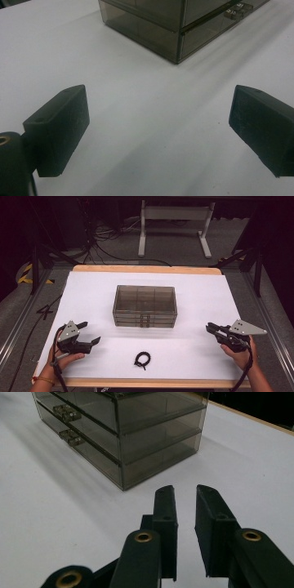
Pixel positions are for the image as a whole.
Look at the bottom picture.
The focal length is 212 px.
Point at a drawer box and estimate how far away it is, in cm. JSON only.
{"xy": [122, 425], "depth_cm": 18.7}
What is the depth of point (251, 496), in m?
0.248
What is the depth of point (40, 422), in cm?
34.4
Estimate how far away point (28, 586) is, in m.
0.155
